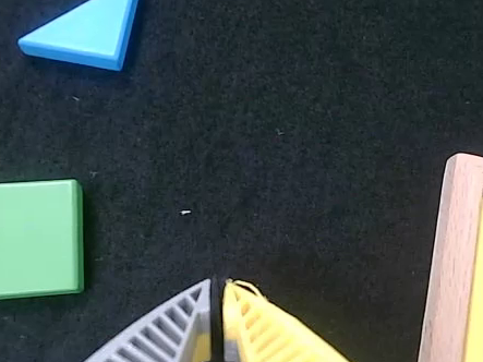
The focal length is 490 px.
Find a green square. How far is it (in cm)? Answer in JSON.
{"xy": [20, 240], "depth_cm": 15.1}
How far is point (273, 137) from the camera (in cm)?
17.2
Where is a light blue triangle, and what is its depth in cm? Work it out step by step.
Location: (85, 29)
Edges: (76, 7), (111, 70)
Size in the image = sqrt((111 - 76)^2 + (70 - 7)^2) = 72 px
Physical size: about 2.5 cm
Depth = focal length * physical size / size in the image = 490 * 2.5 / 72 = 17.0 cm
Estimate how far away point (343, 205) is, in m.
0.168
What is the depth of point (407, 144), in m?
0.175
